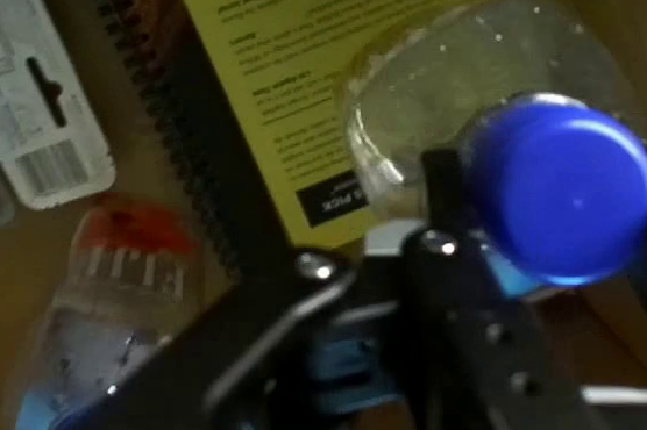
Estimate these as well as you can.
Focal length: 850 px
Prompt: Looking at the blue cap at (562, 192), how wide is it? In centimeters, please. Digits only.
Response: 3.1

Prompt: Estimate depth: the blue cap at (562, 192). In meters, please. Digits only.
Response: 0.147

